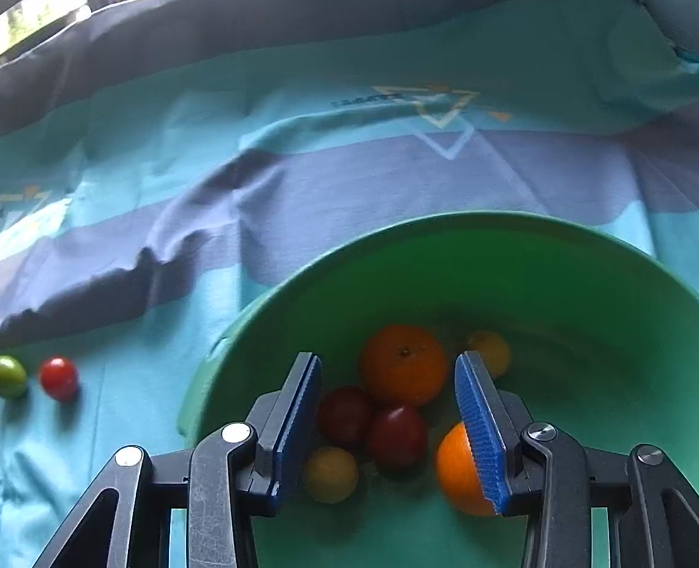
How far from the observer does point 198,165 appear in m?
0.364

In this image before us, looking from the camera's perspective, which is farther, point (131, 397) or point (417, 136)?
point (417, 136)

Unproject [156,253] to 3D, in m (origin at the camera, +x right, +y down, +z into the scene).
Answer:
(-0.130, -0.019, 0.231)

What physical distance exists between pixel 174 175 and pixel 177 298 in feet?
0.636

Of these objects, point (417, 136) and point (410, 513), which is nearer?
point (410, 513)

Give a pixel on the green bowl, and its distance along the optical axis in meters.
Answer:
(606,272), 0.147 meters

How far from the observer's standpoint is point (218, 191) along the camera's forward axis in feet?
0.980

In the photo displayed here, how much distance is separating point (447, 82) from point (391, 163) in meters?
0.219

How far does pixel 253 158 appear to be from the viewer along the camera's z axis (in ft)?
1.074

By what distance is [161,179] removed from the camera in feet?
1.173

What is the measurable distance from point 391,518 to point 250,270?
0.160m

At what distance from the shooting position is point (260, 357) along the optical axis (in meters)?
0.142

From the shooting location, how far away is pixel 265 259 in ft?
0.844

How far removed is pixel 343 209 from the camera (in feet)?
0.949

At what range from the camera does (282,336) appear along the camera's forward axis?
0.150 m

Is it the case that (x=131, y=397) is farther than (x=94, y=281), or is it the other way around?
(x=94, y=281)

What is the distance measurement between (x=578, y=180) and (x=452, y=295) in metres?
0.229

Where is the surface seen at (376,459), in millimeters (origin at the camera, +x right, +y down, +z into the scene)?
(11, 78, 156)
